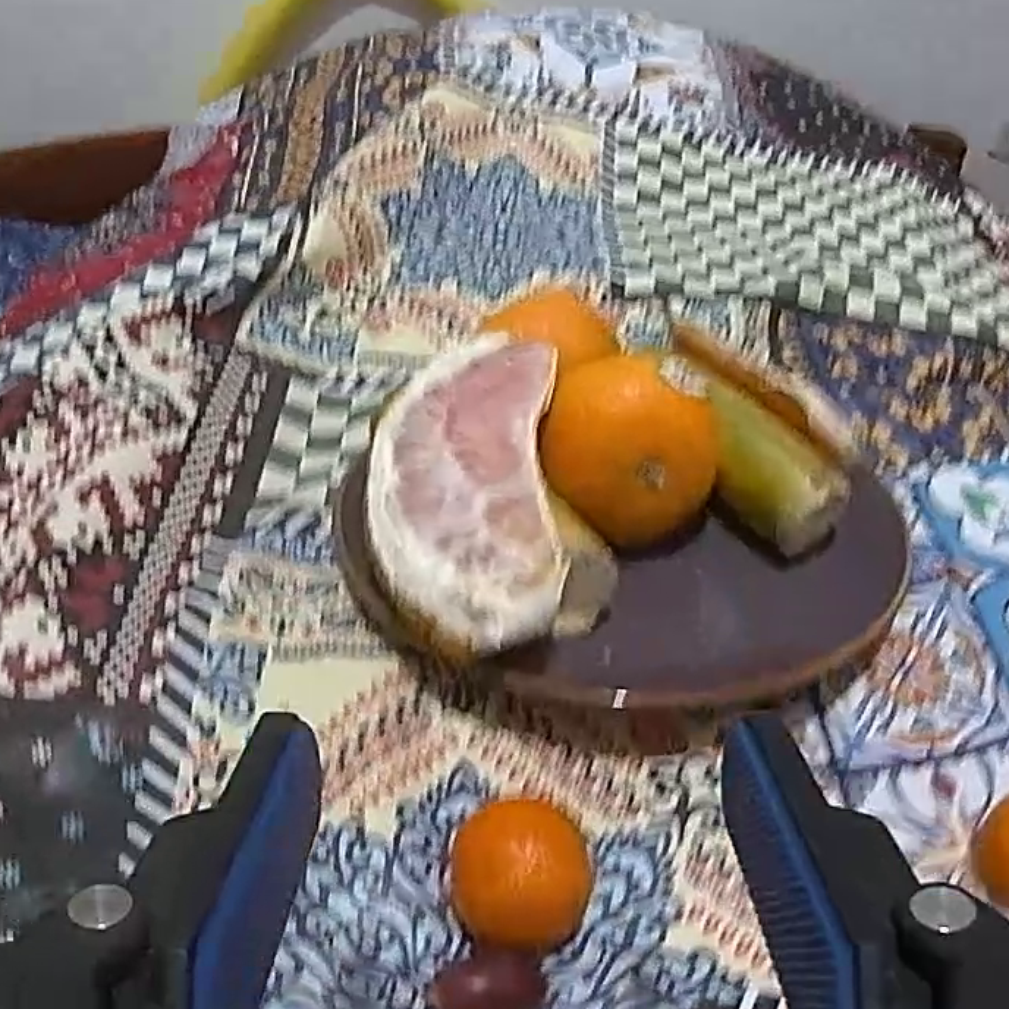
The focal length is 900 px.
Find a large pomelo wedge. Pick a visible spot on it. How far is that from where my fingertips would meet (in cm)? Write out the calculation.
Where the fingertips would meet: pixel (524, 738), depth ~ 13.1 cm
Large pomelo wedge: pixel (470, 555), depth ~ 23.3 cm
Ahead = object depth - fingertip depth = 23.3 - 13.1 = 10.2 cm
Right of the fingertips ~ -1.4 cm
Down from the fingertips ~ -2.2 cm
Straight-line distance = sqrt(ahead**2 + right**2 + down**2) = sqrt(10.2**2 + (-1.4)**2 + (-2.2)**2) = 10.5 cm
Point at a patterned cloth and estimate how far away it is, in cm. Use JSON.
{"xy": [38, 607], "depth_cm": 24.6}
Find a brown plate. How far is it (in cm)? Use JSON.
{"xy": [714, 621], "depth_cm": 27.4}
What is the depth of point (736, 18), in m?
1.35
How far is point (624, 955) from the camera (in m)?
0.20
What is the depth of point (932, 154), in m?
0.61
